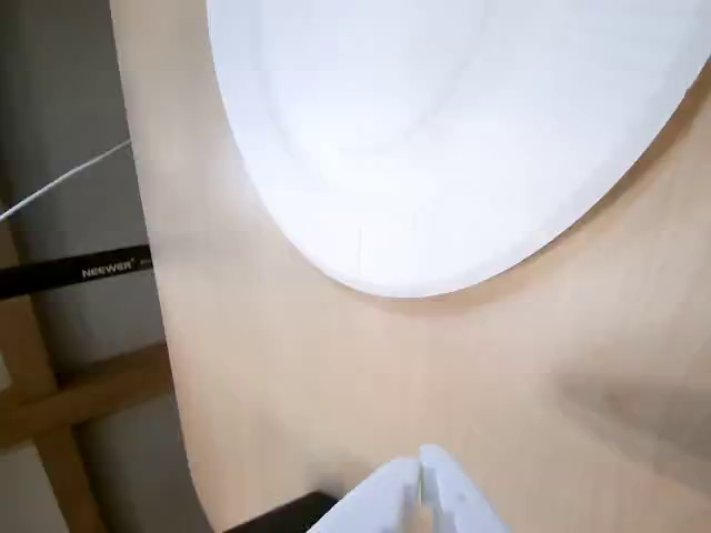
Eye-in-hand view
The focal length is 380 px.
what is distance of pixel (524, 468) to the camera 12.6 centimeters
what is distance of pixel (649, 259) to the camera 8.7 centimeters
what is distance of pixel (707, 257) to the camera 8.0 centimeters
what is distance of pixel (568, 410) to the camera 11.0 centimeters
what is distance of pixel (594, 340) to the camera 10.0 centimeters
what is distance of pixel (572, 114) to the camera 8.7 centimeters
